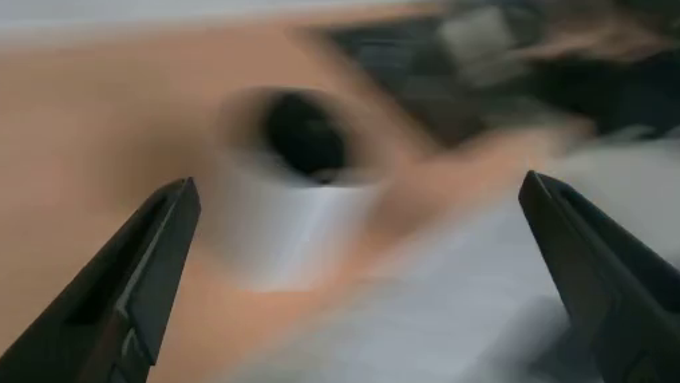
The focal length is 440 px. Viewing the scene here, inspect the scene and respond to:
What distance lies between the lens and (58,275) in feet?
1.444

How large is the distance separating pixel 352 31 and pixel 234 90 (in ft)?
1.341

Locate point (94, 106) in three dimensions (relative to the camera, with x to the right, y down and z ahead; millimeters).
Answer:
(-343, -119, 599)

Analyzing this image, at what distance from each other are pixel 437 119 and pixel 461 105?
0.113m

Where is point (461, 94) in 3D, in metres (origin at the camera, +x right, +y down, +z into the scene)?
(0.287, -0.231, 1.048)

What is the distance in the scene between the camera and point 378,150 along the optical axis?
2.645 ft

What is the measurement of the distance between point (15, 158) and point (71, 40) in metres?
0.251

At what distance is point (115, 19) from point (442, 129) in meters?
0.651

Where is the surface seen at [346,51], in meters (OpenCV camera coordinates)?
(0.013, -0.310, 0.977)

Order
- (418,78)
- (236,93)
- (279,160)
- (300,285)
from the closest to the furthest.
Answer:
1. (279,160)
2. (300,285)
3. (236,93)
4. (418,78)

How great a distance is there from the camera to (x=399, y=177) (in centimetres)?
78.6

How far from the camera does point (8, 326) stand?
393 mm

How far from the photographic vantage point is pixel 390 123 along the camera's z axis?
2.872ft

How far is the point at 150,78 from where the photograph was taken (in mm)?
678

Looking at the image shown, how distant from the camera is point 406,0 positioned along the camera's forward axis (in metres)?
1.120

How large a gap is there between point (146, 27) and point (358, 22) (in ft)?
1.653

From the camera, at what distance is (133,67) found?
67.7 cm

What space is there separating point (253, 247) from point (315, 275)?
14.6 centimetres

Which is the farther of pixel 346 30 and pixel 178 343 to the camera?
pixel 346 30

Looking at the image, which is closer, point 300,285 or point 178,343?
point 178,343

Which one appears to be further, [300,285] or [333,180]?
[300,285]

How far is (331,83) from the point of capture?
884 millimetres

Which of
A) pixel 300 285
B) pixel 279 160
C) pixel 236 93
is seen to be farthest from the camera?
pixel 236 93
